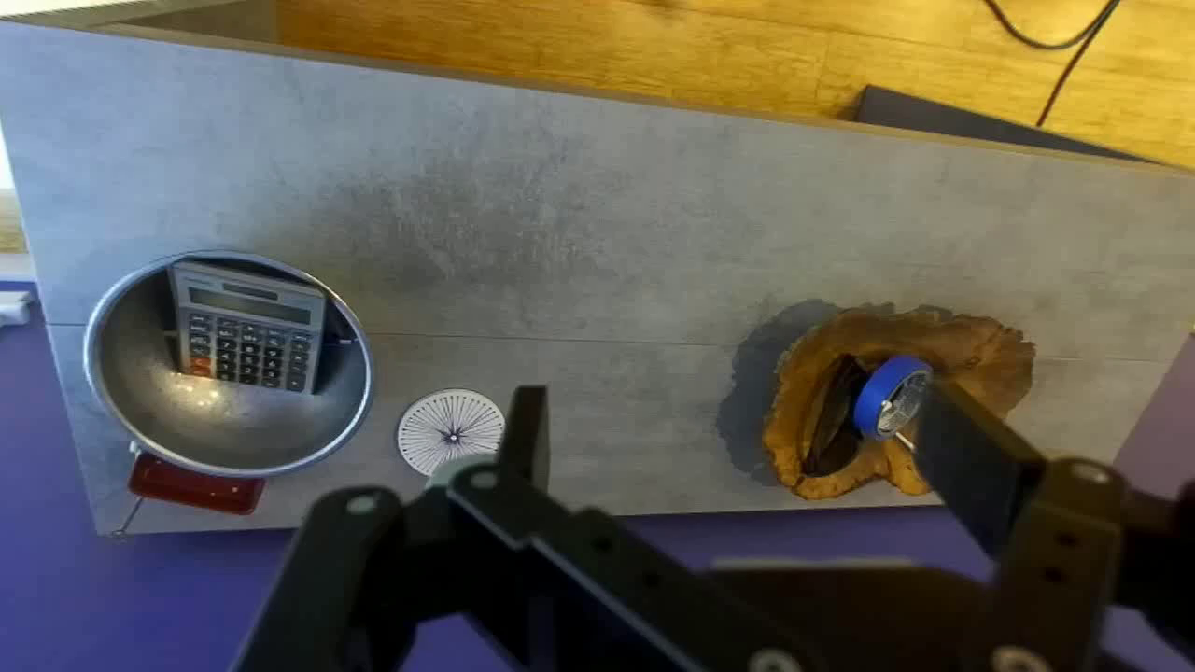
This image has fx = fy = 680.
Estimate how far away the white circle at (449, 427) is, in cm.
65.5
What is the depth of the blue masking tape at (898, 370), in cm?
70.3
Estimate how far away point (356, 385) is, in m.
0.572
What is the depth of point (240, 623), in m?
0.633
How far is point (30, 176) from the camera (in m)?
0.504
